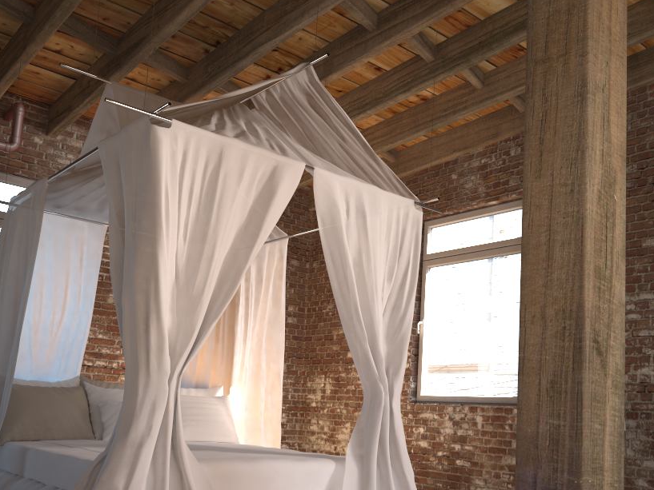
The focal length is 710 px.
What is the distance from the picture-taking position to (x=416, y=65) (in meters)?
5.57

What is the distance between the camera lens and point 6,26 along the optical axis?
5.51 m

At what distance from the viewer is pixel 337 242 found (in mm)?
3979

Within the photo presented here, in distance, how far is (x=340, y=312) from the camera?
4039mm

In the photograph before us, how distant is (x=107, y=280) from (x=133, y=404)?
150 inches

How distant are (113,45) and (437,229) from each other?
10.7ft

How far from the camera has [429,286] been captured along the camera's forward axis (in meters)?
6.82

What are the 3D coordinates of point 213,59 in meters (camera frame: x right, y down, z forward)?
(-0.86, -1.40, 5.64)

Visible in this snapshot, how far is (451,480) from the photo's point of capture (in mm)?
5988

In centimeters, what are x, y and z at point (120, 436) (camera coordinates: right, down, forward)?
(-91, 85, 312)

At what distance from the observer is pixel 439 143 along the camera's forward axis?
690 cm

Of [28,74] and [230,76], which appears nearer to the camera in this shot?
[230,76]

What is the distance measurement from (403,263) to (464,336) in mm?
2313

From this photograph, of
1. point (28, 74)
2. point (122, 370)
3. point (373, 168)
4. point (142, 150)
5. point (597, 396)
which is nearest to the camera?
point (597, 396)

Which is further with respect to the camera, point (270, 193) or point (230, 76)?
point (230, 76)

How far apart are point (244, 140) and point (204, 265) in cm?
73

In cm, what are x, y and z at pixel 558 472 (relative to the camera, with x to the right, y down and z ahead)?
(81, 80, 236)

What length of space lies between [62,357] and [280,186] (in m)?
2.43

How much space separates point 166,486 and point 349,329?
139cm

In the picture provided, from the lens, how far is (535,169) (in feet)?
8.93

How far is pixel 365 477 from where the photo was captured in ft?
12.7

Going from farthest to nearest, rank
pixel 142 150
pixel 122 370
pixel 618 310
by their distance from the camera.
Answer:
pixel 122 370 > pixel 142 150 > pixel 618 310

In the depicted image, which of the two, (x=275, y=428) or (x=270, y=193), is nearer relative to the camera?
(x=270, y=193)
